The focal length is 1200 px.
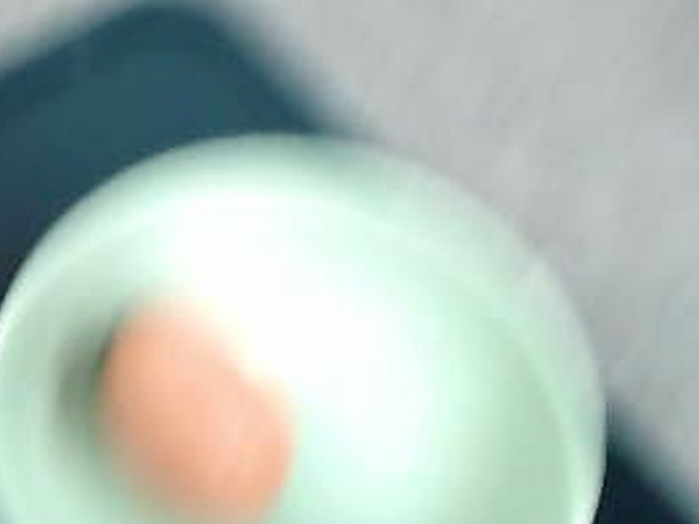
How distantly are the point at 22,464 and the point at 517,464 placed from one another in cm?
11.6

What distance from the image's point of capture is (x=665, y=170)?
39.5cm

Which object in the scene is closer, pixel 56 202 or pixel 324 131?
pixel 56 202

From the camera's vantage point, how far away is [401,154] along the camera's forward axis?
0.380 metres

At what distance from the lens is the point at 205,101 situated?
14.65 inches

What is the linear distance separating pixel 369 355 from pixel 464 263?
0.039 metres

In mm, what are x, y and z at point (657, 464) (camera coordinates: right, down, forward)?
(83, 56, 341)

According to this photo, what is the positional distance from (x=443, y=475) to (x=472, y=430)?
13 millimetres

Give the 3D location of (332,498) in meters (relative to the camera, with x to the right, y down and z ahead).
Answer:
(-0.004, 0.061, 0.310)

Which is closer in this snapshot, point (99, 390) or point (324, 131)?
point (99, 390)

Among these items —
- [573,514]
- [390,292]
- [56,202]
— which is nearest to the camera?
[573,514]

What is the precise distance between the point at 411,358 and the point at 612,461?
65 millimetres

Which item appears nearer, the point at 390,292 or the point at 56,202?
the point at 390,292

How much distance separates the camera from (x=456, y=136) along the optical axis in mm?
387

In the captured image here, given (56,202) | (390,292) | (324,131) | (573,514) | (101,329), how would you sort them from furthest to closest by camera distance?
(324,131) → (56,202) → (390,292) → (101,329) → (573,514)

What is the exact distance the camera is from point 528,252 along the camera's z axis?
372 mm

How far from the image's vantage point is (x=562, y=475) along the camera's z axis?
277 mm

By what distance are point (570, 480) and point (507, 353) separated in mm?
40

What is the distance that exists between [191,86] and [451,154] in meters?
0.083

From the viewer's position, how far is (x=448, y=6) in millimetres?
411

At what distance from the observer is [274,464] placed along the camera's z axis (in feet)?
1.022

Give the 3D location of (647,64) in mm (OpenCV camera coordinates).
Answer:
(96, -64, 413)

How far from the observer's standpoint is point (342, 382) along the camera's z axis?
32.3cm
